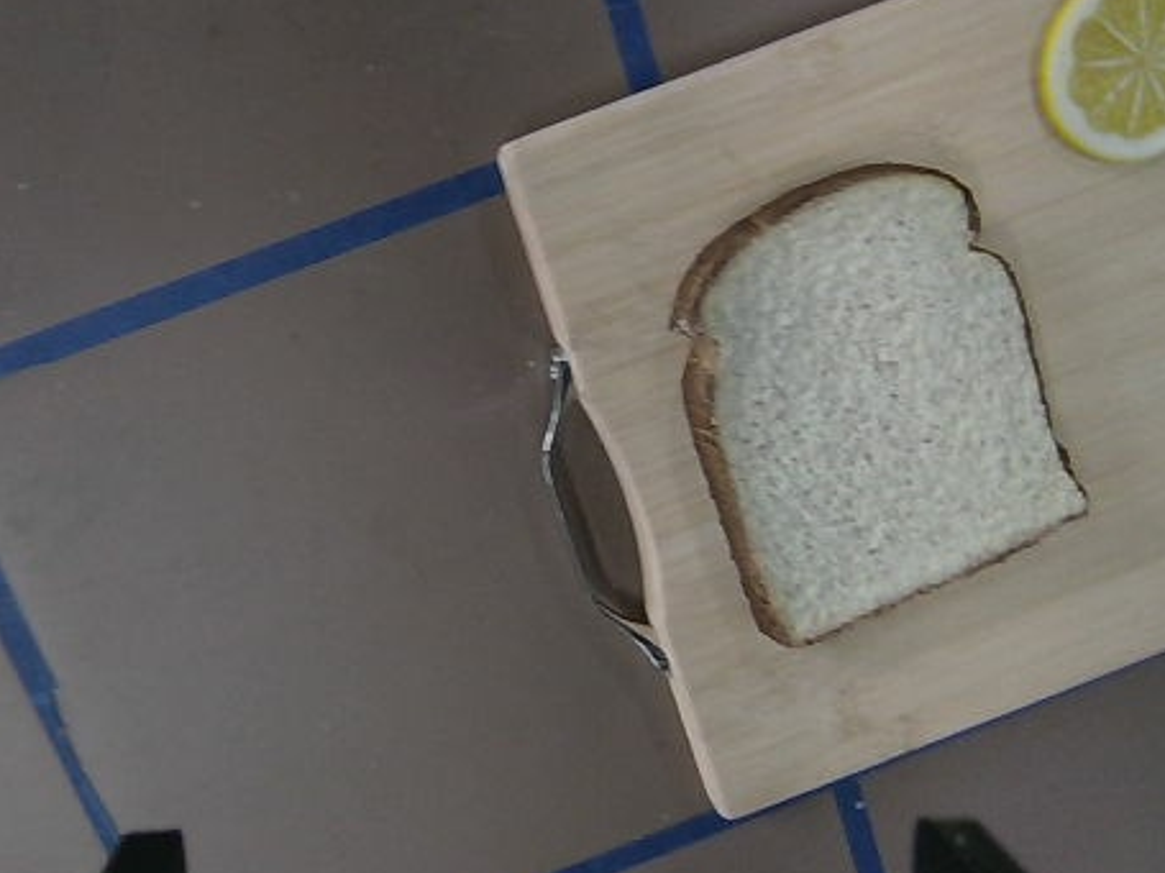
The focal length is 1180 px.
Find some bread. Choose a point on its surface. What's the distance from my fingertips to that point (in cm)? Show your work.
Where the fingertips would meet: at (542, 857), depth ≈ 16.0 cm
Bread: at (876, 446), depth ≈ 36.1 cm
Forward = object depth − fingertip depth = 36.1 − 16.0 = 20.1 cm
Right of the fingertips ≈ 11.6 cm
Down from the fingertips ≈ -4.9 cm
Straight-line distance = √(forward² + right² + down²) = √(20.1² + 11.6² + (-4.9)²) = 23.7 cm
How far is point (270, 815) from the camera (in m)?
0.394
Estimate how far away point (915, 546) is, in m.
0.370
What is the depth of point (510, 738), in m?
0.398
